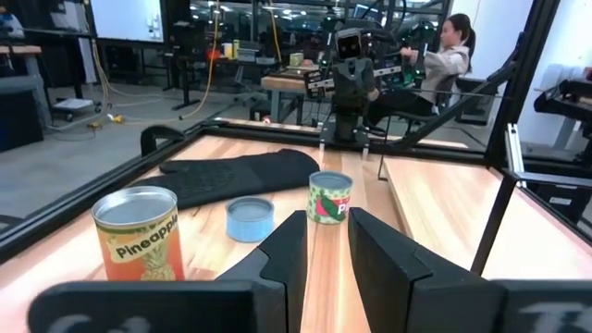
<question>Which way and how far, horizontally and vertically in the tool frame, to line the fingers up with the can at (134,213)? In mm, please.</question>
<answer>left 152 millimeters / down 67 millimeters</answer>
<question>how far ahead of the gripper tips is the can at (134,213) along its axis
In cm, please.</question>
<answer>13.0 centimeters</answer>
